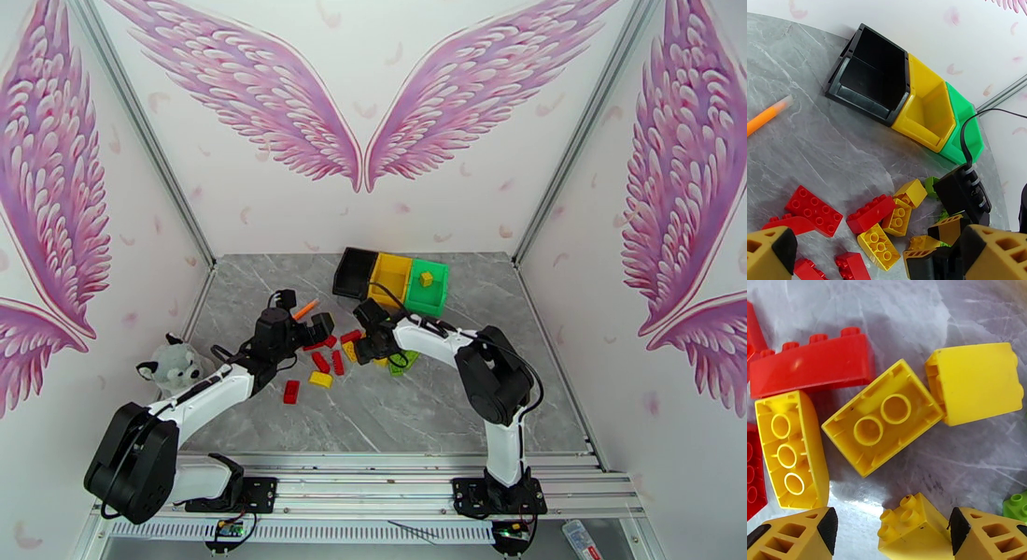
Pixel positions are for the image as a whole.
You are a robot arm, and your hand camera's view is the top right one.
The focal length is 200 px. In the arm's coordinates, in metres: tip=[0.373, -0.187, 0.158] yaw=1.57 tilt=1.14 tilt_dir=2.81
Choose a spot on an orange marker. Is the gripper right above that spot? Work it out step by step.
Orange marker: pixel (753, 126)
Going straight down, the gripper lands at: (807, 240)
Offset right in the image ~ -0.096 m
Offset up in the image ~ 0.119 m
Image right, in the arm's axes = (cos(yaw), sin(yaw)) = (cos(1.57), sin(1.57)) = (0.001, 1.000)
Image up, in the arm's axes = (-sin(yaw), cos(yaw)) = (-1.000, 0.001)
Move = offset right * image right + offset up * image up = -0.096 * (0.001, 1.000) + 0.119 * (-1.000, 0.001) = (-0.119, -0.096) m
New position = tip + move = (0.373, -0.187) + (-0.119, -0.096) = (0.254, -0.283) m
Length of the move = sqrt((-0.119)**2 + (-0.096)**2) = 0.153 m
Lined up (within 0.02 m)? 0.153 >= 0.02, so no
